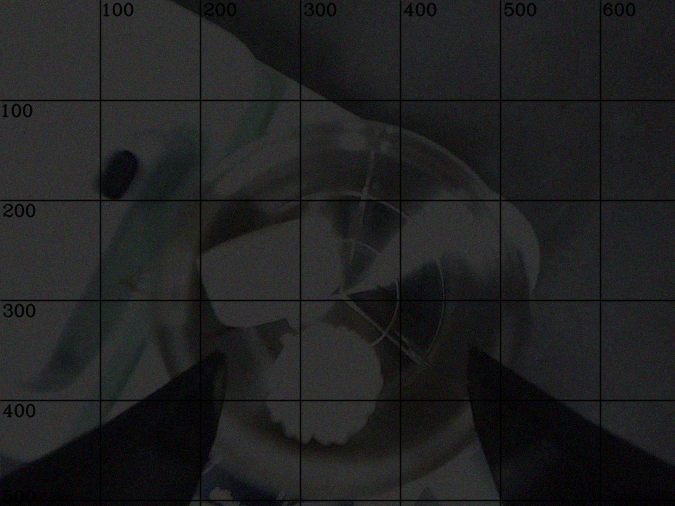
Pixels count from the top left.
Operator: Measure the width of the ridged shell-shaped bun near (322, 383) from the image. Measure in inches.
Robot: approx. 2.1 inches
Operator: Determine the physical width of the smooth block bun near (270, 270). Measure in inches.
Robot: approx. 1.5 inches
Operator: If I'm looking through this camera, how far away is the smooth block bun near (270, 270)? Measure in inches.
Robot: approx. 7.8 inches
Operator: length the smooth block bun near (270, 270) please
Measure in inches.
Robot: approx. 2.5 inches
